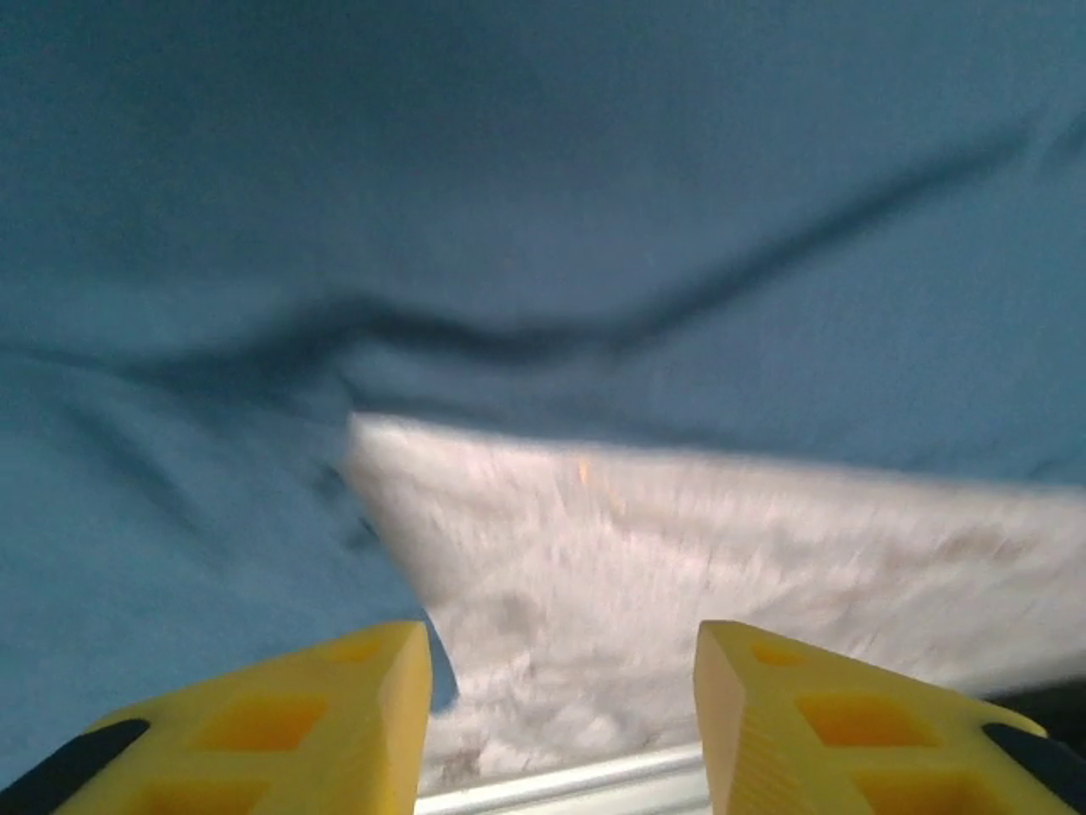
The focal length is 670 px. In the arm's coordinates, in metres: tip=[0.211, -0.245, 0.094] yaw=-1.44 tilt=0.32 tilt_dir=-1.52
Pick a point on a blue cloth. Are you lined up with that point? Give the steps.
Blue cloth: pixel (778, 228)
Going straight down, the gripper lands at: (456, 411)
Offset right in the image ≈ 0.082 m
Offset up in the image ≈ 0.039 m
Image right, in the arm's axes = (cos(yaw), sin(yaw)) = (cos(-1.44), sin(-1.44)) = (0.130, -0.991)
Image up, in the arm's axes = (-sin(yaw), cos(yaw)) = (0.991, 0.130)
Move = offset right × image right + offset up × image up = 0.082 × (0.130, -0.991) + 0.039 × (0.991, 0.130) = (0.049, -0.076) m
Goal = tip + move = (0.211, -0.245) + (0.049, -0.076) = (0.260, -0.321) m
Distance to move = √(0.049² + (-0.076)²) = 0.090 m
Lined up (within 0.02 m)? 0.090 ≥ 0.02, so no
